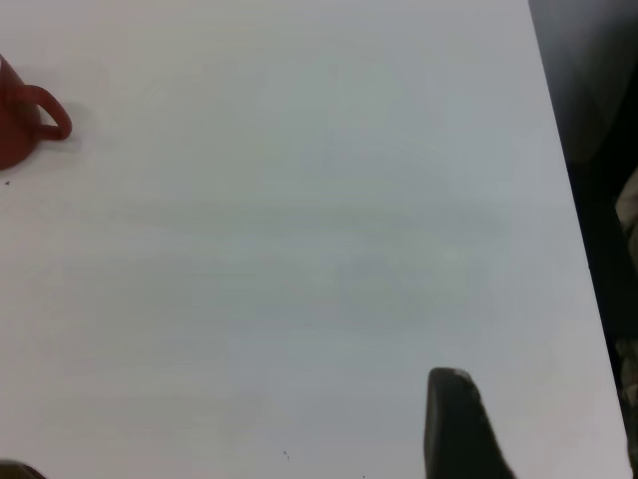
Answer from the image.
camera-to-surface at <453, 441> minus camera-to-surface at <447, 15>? -0.574 m
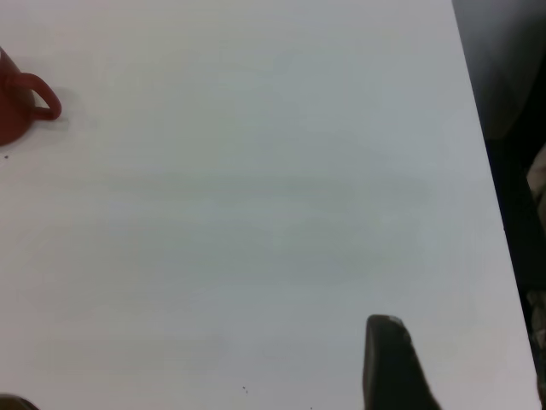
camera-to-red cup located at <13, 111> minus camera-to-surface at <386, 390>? 0.449 m
